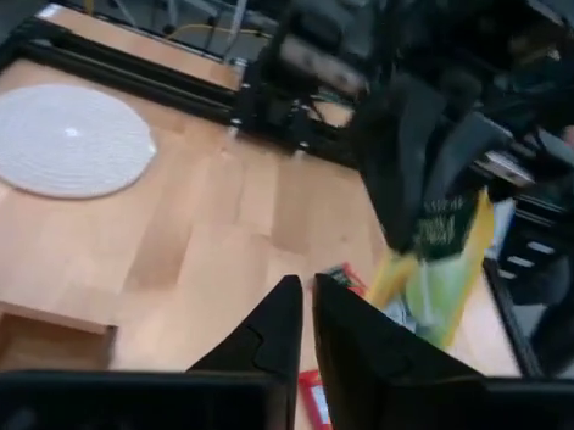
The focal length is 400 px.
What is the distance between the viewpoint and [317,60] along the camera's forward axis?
20.5 cm

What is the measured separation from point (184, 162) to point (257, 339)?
466 millimetres

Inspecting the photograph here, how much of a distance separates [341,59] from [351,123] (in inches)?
1.37

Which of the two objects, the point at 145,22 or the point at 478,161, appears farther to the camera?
the point at 145,22

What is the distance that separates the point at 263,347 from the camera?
0.206ft

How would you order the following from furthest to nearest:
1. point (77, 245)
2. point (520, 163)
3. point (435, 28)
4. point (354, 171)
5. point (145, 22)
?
point (145, 22) > point (354, 171) > point (77, 245) > point (520, 163) > point (435, 28)

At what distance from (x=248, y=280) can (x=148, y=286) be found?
0.105 meters

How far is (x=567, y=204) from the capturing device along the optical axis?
750 millimetres

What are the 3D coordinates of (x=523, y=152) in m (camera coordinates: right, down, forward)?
(0.139, -0.037, 0.241)

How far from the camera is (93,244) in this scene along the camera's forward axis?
0.382 metres

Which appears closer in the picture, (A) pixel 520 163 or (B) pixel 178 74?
(A) pixel 520 163

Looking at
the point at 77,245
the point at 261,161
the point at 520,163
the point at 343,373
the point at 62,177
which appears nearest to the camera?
the point at 343,373

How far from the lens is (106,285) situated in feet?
1.183

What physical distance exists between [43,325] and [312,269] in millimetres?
283

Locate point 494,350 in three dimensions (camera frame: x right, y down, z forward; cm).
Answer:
(25.6, 16.8, 50.1)

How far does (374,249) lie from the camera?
0.535 metres

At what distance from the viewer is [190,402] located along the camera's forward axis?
0.035 m

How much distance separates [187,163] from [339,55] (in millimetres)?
339

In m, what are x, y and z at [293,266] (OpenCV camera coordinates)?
(0.006, 0.060, 0.461)

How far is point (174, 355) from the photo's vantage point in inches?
13.53

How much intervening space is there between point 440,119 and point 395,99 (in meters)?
0.033

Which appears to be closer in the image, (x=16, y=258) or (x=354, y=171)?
(x=16, y=258)

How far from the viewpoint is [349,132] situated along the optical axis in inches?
8.94
